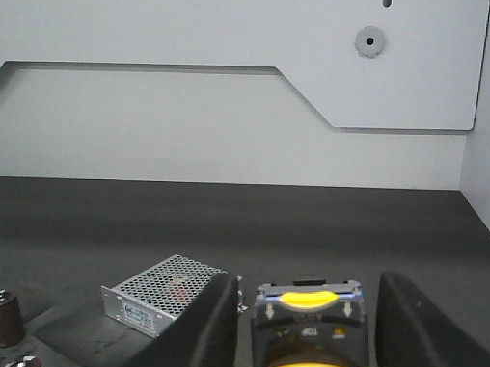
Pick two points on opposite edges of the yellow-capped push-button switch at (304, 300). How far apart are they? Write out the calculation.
Actual size ≈ 1.3 cm
Edge pixels: (281, 301), (336, 299)
Apparent size = √((336 - 281)² + (301 - 299)²) = 55 px
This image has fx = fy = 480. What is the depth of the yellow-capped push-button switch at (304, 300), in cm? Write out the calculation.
Distance from the camera = focal length · actual size / apparent size = 480 · 1.3 / 55 = 11.3 cm
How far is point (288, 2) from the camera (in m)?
0.834
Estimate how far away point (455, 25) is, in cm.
83.3
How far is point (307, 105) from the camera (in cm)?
92.6
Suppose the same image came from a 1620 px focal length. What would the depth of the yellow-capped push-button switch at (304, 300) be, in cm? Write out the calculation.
Distance from the camera = focal length · actual size / apparent size = 1620 · 1.3 / 55 = 38.3 cm
